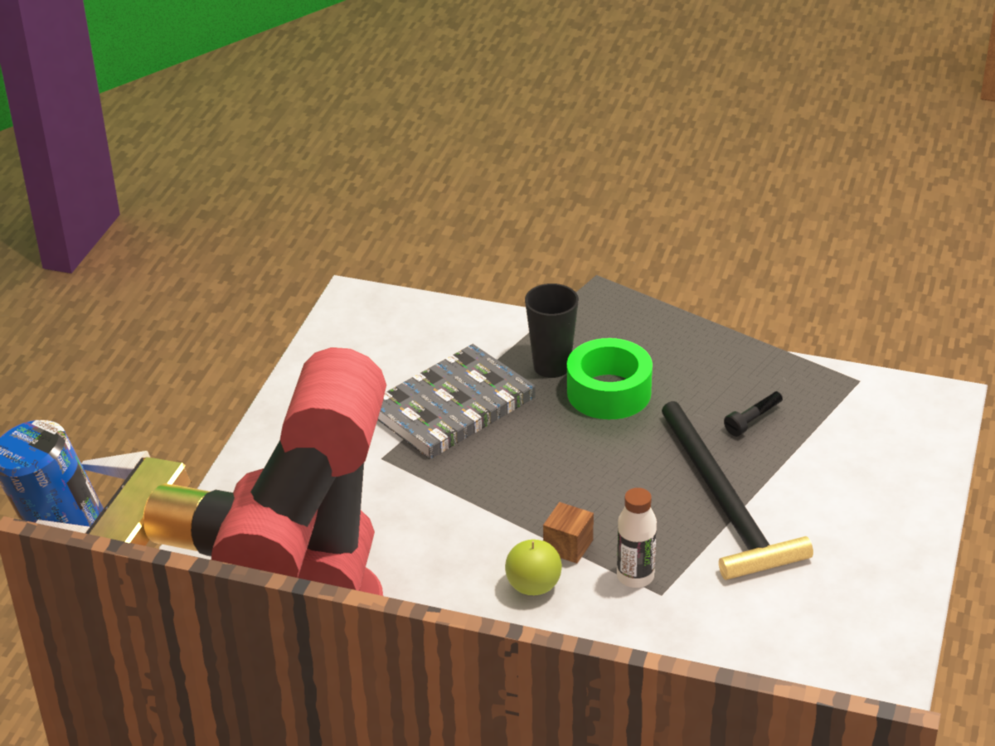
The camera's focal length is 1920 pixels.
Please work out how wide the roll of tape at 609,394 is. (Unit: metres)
0.11
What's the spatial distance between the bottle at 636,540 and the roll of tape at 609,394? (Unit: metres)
0.31
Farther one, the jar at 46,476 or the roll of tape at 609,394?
roll of tape
